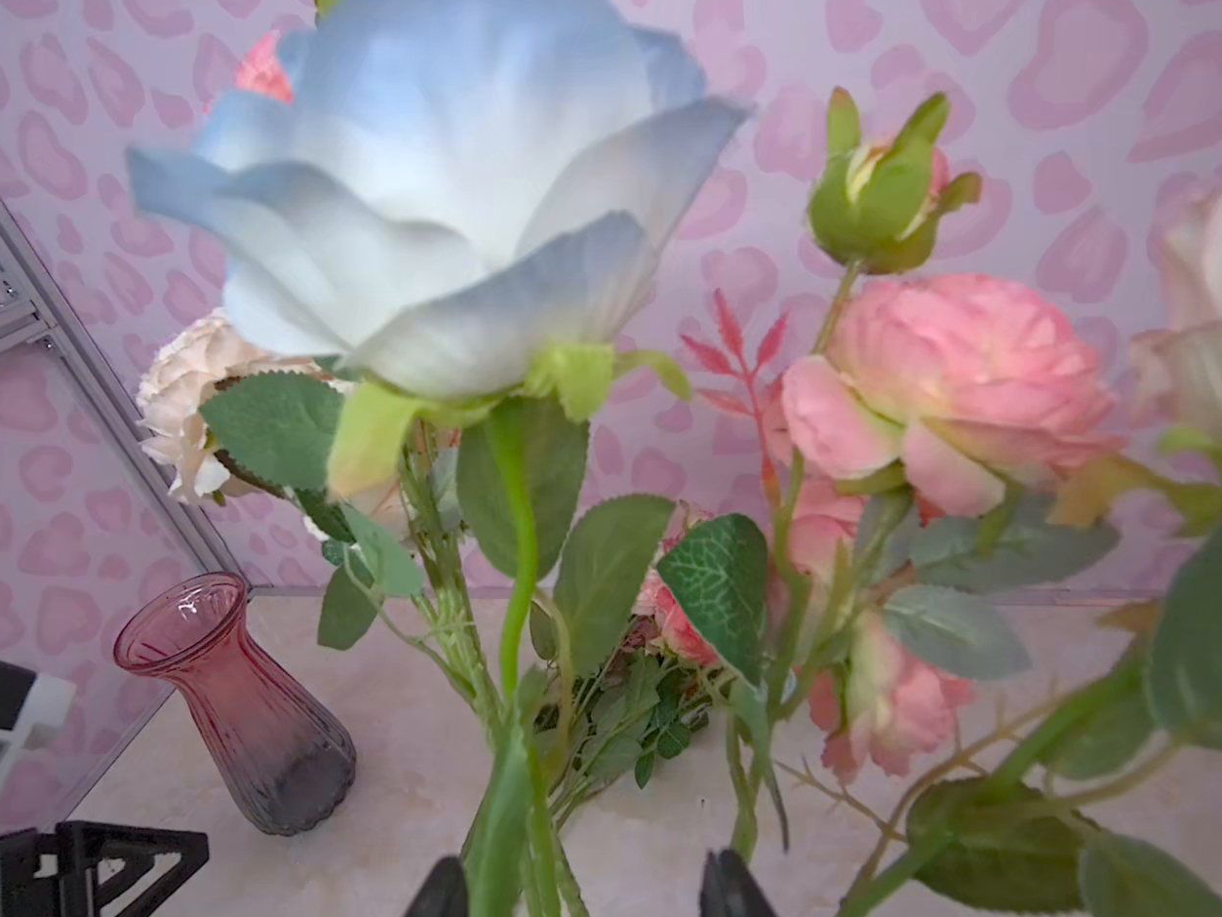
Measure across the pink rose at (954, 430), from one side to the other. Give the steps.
Physical size ≈ 4.7 cm
Opposite edges: (909, 281), (980, 513)
Size in pixels = √((980 − 909)² + (513 − 281)²) = 243 px
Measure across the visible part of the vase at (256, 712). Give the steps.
Physical size ≈ 22.6 cm
Opposite edges: (158, 595), (335, 807)
Size in pixels = √((335 − 158)² + (807 − 595)²) = 276 px
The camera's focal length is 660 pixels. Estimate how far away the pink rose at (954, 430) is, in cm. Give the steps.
Distance = focal length × physical size / size in pixels = 660 × 4.7 / 243 = 12.8 cm
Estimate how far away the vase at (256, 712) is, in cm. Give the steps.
Distance = focal length × physical size / size in pixels = 660 × 22.6 / 276 = 54.0 cm
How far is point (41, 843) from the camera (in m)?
0.305
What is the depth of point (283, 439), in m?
0.178
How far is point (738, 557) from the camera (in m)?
0.146
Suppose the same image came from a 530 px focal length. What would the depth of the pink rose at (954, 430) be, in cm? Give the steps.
Distance = focal length × physical size / size in pixels = 530 × 4.7 / 243 = 10.3 cm
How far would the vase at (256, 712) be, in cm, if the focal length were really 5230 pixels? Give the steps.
Distance = focal length × physical size / size in pixels = 5230 × 22.6 / 276 = 428.3 cm
